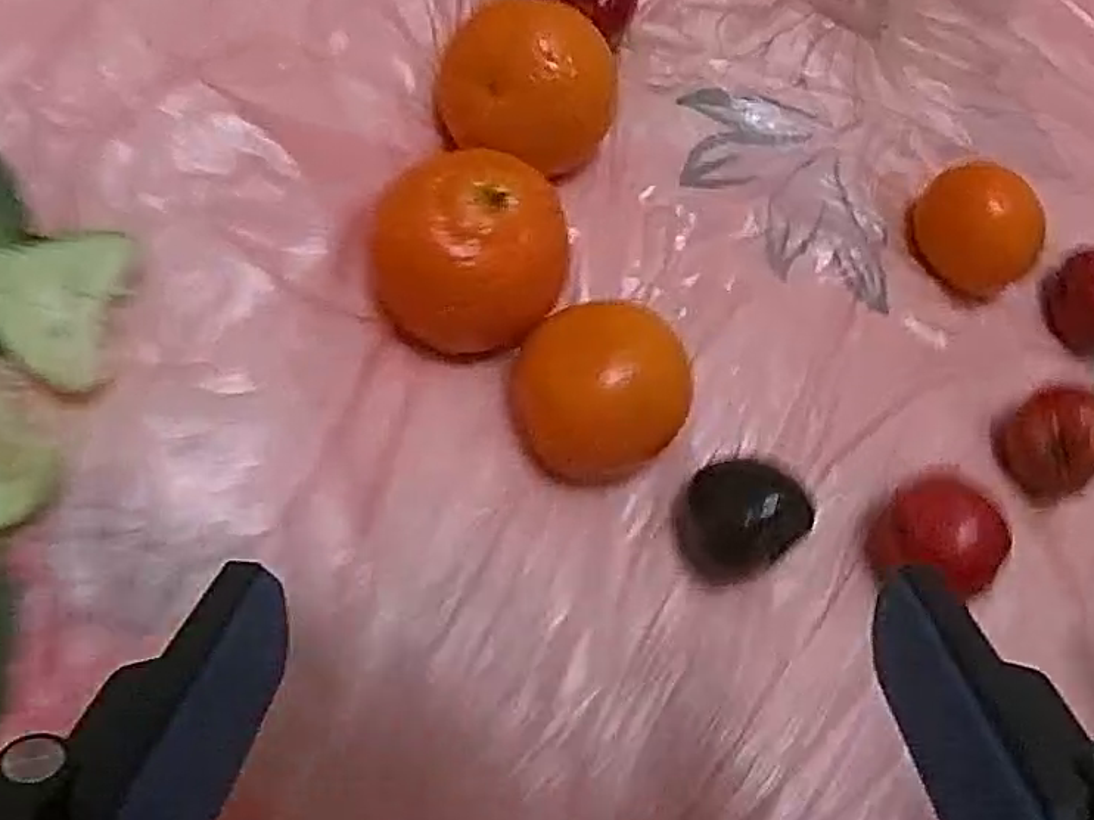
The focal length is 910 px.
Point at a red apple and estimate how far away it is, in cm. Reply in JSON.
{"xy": [939, 525], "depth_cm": 18.6}
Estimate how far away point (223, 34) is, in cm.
20.2
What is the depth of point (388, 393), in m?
0.185
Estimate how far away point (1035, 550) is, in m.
0.214
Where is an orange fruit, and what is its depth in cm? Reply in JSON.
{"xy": [474, 226], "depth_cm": 17.9}
